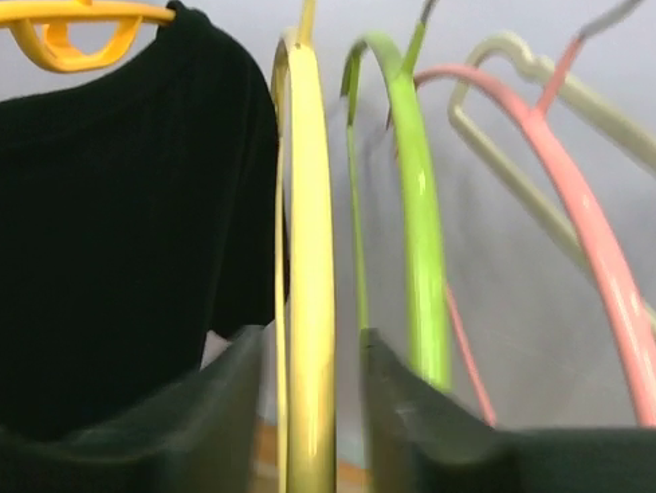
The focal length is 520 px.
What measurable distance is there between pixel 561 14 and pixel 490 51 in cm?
8.9

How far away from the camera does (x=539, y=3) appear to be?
0.37 meters

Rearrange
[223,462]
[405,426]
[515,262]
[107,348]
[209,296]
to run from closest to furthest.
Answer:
[405,426], [223,462], [107,348], [209,296], [515,262]

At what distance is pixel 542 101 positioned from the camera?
0.20 m

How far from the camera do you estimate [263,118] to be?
1.042ft

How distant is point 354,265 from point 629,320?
0.37 meters

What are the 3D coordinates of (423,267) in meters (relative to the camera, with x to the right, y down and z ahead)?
(0.026, 0.006, 0.141)

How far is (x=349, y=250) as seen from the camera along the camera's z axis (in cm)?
51.7

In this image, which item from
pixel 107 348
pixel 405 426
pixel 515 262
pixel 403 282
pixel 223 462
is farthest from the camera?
pixel 403 282

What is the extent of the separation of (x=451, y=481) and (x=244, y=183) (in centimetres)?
29.3

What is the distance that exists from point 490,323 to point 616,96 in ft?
0.74

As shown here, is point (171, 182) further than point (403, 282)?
No

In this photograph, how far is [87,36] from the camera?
0.48 m

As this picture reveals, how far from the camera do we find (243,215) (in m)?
0.34

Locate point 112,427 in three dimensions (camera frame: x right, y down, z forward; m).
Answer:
(-0.032, 0.027, 0.077)

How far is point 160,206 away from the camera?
27.3 cm

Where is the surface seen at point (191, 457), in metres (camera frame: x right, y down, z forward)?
(-0.022, 0.033, 0.081)

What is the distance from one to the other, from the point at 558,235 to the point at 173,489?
257mm

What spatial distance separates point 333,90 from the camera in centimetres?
44.9

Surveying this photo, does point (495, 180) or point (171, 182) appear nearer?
point (171, 182)

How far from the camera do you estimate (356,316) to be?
0.55 meters

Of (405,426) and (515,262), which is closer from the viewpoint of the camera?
(405,426)

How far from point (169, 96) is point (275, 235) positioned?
14.9 centimetres
